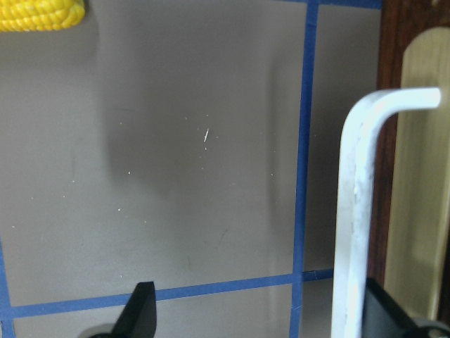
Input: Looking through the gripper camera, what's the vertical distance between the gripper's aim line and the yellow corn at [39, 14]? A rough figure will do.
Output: up 14 centimetres
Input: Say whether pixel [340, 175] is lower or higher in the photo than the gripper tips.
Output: higher
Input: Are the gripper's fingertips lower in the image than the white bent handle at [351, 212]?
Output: yes
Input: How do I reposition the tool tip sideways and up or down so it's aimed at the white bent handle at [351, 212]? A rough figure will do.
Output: right 4 centimetres, up 4 centimetres
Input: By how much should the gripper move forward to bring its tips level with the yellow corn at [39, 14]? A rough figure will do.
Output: ~4 centimetres
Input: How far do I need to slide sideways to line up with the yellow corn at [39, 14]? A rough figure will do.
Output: left 12 centimetres
